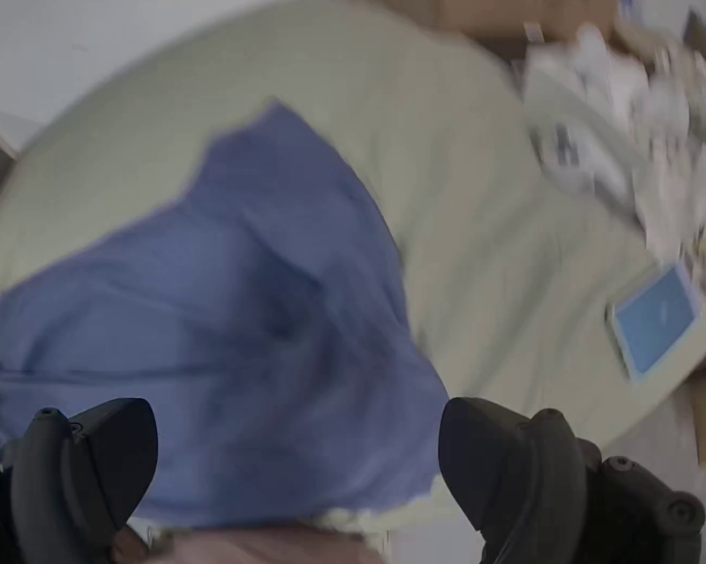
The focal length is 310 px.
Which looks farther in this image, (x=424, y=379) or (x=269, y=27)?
(x=269, y=27)

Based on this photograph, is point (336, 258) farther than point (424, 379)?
Yes

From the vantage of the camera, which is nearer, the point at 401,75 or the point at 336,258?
the point at 336,258

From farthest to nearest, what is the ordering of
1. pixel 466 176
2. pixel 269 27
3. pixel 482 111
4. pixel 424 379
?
1. pixel 269 27
2. pixel 482 111
3. pixel 466 176
4. pixel 424 379

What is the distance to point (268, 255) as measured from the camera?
0.882ft

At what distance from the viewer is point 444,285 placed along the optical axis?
0.255 meters

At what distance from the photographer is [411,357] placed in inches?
8.97

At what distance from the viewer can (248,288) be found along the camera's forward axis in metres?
0.259

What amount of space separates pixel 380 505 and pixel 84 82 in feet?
4.548

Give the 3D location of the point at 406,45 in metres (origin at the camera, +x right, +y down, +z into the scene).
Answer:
(0.110, -0.397, 0.419)

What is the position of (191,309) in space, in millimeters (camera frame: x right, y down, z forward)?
(-147, 27, 254)

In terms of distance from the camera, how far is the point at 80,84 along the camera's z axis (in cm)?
63.4

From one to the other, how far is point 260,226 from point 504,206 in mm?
241

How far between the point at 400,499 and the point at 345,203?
0.256 meters

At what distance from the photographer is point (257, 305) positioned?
0.253 m

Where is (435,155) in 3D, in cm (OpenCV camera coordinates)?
(9.4, -13.5, 31.0)

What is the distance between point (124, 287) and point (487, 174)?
1.342 feet

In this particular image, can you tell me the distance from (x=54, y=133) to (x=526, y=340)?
46.86 inches

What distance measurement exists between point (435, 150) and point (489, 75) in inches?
8.40

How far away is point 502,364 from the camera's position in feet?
0.735

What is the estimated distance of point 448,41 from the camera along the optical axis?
42.3 centimetres

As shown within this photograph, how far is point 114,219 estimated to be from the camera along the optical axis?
321 mm

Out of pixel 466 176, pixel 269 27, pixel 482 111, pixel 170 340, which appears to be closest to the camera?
pixel 170 340
